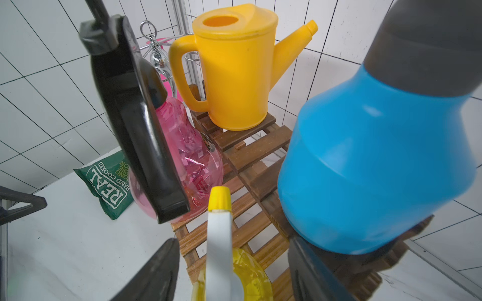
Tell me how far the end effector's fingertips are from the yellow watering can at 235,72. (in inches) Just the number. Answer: 6.4
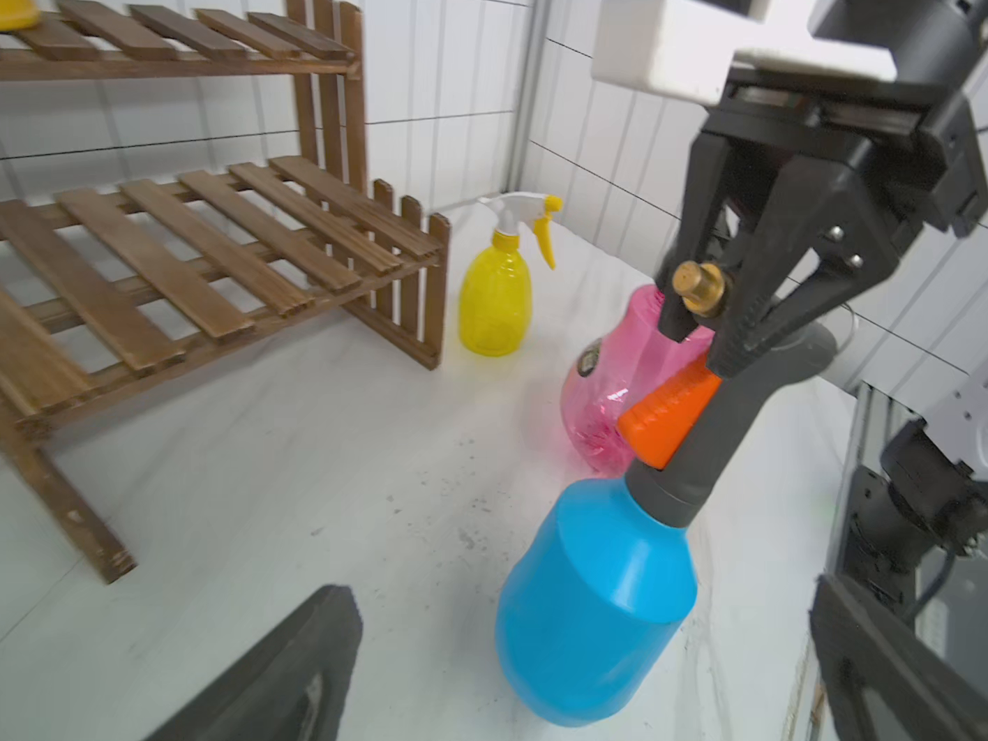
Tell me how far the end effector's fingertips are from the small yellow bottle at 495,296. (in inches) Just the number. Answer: 16.9
